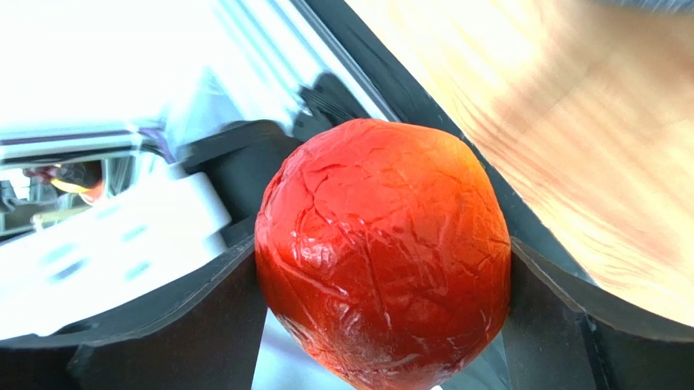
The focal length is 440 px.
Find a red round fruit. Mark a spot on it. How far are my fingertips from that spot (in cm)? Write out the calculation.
Where the fingertips would meet: at (378, 247), depth: about 14.9 cm
Red round fruit: at (386, 254), depth: about 10.5 cm
Forward = object depth - fingertip depth = 10.5 - 14.9 = -4.4 cm
Right of the fingertips: about 0.2 cm
Down from the fingertips: about -0.3 cm
Distance = sqrt(forward^2 + right^2 + down^2) = sqrt((-4.4)^2 + 0.2^2 + (-0.3)^2) = 4.4 cm
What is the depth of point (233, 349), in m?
0.109
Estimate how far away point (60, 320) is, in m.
0.181
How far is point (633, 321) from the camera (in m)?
0.076
